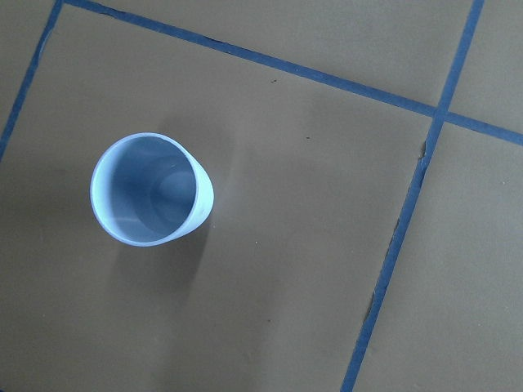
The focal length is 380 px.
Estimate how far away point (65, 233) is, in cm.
37.2
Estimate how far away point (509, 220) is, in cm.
34.1
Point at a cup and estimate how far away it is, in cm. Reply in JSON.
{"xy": [151, 191], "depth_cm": 35.1}
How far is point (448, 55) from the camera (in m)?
0.355
